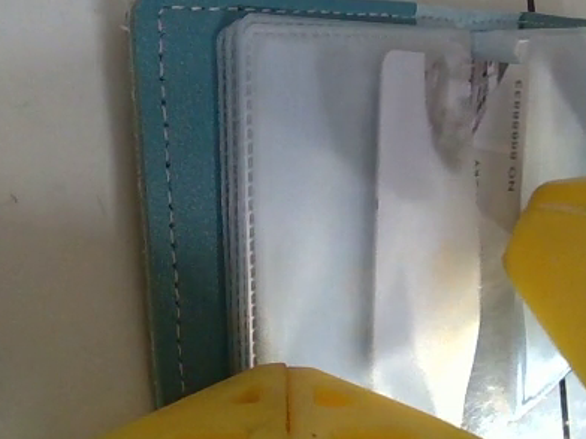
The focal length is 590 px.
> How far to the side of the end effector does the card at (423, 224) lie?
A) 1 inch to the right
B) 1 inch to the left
A)
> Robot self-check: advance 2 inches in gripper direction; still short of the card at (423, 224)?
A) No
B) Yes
A)
